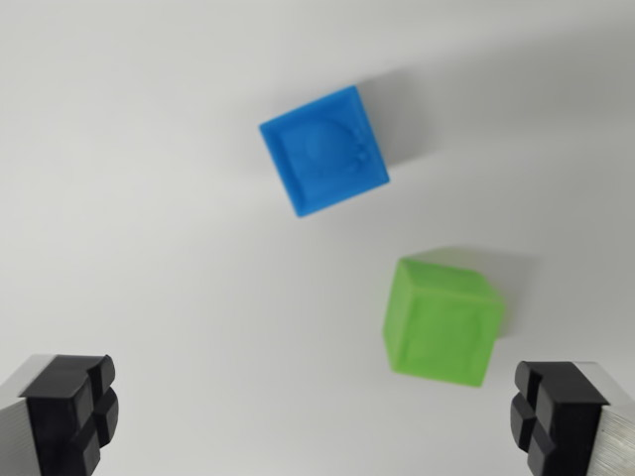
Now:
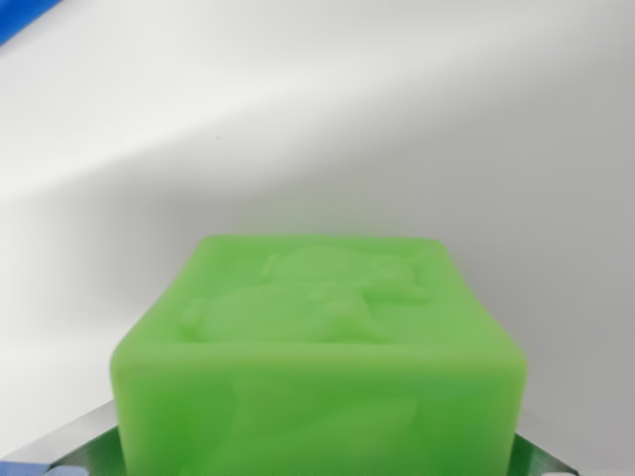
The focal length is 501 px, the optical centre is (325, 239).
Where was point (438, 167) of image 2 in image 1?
[485, 249]
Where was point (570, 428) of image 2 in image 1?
[521, 360]
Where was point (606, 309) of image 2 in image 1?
[540, 312]
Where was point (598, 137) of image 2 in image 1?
[544, 247]
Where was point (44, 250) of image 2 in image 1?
[332, 258]
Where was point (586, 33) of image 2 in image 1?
[544, 212]
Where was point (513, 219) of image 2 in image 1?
[510, 272]
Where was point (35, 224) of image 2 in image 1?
[332, 248]
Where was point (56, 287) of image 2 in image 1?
[332, 273]
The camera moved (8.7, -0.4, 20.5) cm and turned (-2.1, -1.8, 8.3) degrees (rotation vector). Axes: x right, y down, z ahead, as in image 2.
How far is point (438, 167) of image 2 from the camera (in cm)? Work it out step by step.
Match in image 1: (485, 249)
Lens distortion: small
With the camera's turn undone = (485, 249) rotated by (2.1, 1.8, -8.3) degrees = (501, 206)
Shift in x = 501 - 438 = 63 px
Pixels from centre = 501 - 325 = 176 px
Depth = (focal length * move right - pixels from centre * move ahead) / shift = (501 * 8.7 - 176 * 20.5) / 63 = (4358.7 - 3608) / 63 = 750.7 / 63 = 11.9 cm
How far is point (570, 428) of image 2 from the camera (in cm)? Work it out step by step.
Match in image 1: (521, 360)
Lens distortion: small
With the camera's turn undone = (521, 360) rotated by (2.1, 1.8, -8.3) degrees = (552, 311)
Shift in y = 311 - 428 = -117 px
Pixels from centre = 311 - 239 = 72 px
Depth = (focal length * move down - pixels from centre * move ahead) / shift = (501 * (-0.4) - 72 * 20.5) / (-117) = (-200.4 - 1476) / (-117) = -1676.4 / (-117) = 14.3 cm
